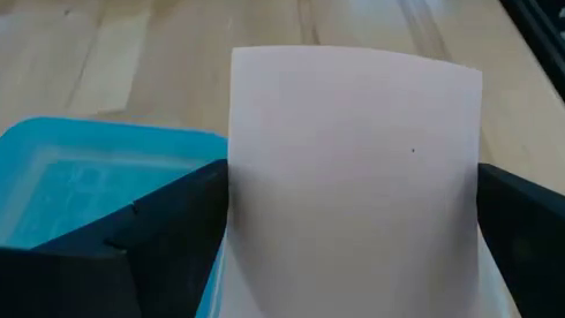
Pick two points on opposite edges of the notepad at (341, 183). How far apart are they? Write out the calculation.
True span ≈ 6.6 cm
Endpoints: (229, 182), (475, 186)
Span in the image = √((475 − 229)² + (186 − 182)²) = 246 px
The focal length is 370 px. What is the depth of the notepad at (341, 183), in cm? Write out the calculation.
Distance from the camera = focal length × true span ÷ span in the image = 370 × 6.6 ÷ 246 = 9.9 cm
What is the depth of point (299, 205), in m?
0.09
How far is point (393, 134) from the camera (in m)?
0.09
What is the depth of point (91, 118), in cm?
28.1
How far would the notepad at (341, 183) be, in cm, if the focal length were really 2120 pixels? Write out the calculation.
Distance from the camera = focal length × true span ÷ span in the image = 2120 × 6.6 ÷ 246 = 56.9 cm
